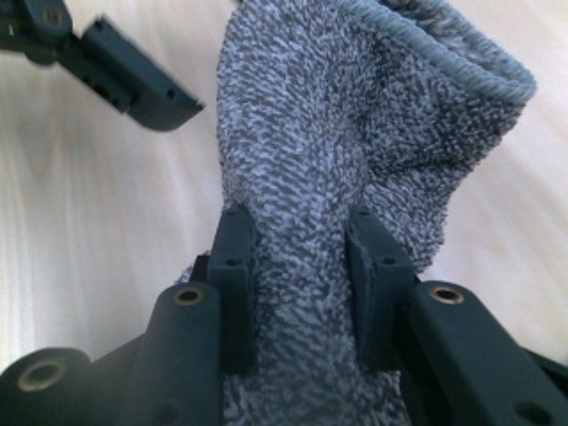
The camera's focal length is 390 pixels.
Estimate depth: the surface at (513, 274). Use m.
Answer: 0.164 m.
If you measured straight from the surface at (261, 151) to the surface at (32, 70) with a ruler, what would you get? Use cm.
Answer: 23.0 cm.
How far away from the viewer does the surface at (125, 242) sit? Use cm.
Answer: 17.8 cm.
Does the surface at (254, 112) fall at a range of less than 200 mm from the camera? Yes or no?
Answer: Yes.
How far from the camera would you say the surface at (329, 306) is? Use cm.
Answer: 7.6 cm.
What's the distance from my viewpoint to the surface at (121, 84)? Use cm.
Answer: 11.7 cm.
